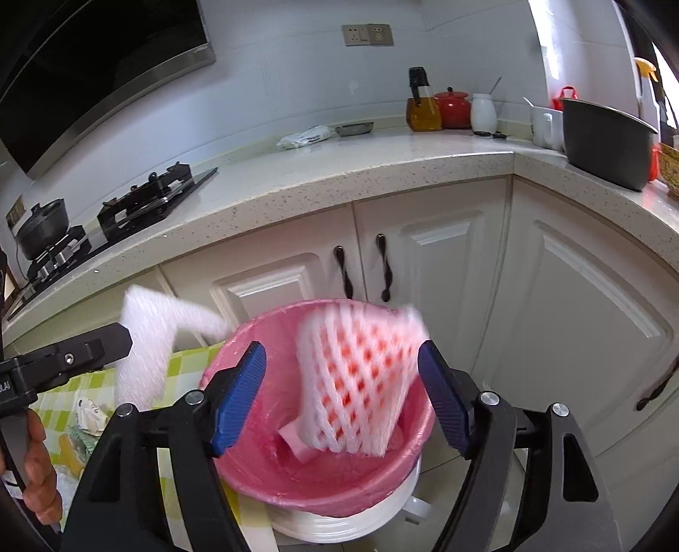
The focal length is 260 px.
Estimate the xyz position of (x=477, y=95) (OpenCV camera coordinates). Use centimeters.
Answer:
(34.7, -47.2, 47.4)

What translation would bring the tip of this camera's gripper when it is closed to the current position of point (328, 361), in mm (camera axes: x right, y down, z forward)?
(-11, 28, 74)

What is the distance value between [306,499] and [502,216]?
51.0cm

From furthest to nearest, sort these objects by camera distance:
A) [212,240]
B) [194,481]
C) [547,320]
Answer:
[547,320] > [212,240] > [194,481]

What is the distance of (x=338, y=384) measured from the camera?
0.195 meters

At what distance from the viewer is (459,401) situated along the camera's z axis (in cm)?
7.3

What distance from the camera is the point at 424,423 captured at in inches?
6.77

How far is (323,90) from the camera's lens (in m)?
0.688

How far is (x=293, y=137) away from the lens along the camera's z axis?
63.5 centimetres

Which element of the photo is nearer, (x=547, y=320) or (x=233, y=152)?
(x=547, y=320)

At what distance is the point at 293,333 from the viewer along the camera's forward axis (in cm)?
33.4

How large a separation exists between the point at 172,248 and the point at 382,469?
0.326 meters

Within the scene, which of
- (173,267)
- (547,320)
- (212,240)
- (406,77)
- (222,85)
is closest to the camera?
(212,240)

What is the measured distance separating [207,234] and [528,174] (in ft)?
1.528

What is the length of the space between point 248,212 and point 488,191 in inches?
14.92

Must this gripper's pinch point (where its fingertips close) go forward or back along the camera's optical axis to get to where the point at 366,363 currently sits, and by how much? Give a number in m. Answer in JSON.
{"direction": "forward", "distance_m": 0.075}

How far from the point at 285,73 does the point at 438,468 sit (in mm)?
1332

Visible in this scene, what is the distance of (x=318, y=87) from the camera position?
0.678 m

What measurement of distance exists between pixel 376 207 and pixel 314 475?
35.0cm

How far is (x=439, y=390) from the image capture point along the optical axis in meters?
0.088

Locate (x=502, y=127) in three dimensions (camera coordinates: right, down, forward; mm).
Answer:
(430, -409, 511)

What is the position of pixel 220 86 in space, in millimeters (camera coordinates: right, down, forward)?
(-382, -616, 593)

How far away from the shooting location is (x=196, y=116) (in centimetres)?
62.6

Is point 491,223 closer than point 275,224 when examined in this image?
No

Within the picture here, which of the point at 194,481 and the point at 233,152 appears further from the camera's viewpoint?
the point at 233,152

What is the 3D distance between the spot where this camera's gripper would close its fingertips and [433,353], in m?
0.047

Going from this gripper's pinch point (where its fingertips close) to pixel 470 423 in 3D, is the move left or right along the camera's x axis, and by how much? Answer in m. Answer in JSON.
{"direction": "right", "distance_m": 0.038}
